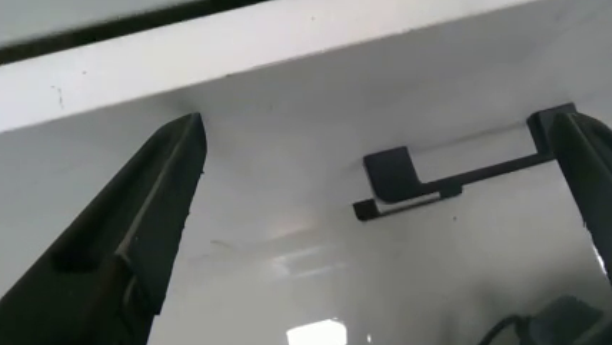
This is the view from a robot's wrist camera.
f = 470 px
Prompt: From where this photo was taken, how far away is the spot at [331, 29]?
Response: 11.4 cm

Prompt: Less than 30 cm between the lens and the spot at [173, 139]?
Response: yes

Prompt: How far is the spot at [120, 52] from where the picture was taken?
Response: 11.8 cm

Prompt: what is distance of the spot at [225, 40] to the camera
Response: 11.6 cm

